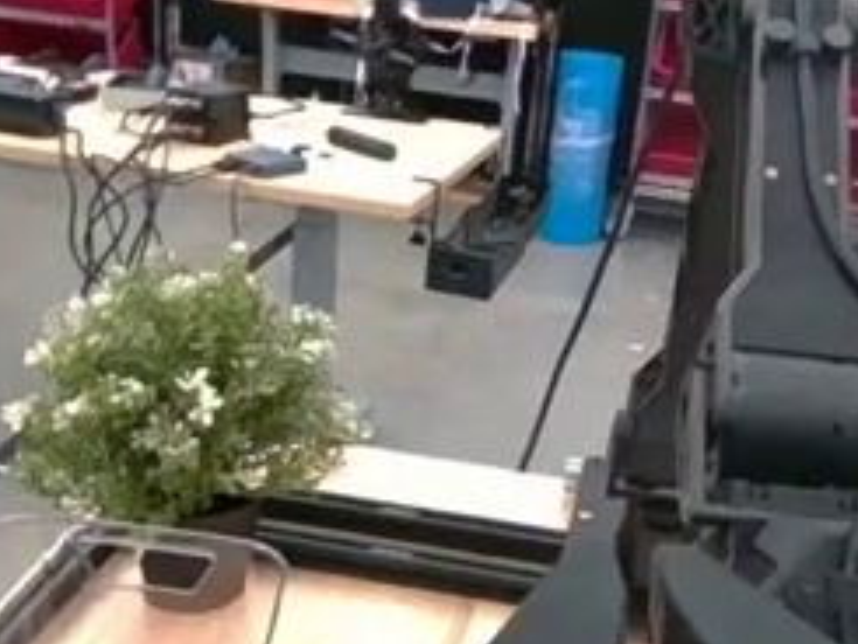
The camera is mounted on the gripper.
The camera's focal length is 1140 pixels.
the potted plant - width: 7.5in
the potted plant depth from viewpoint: 24.3in
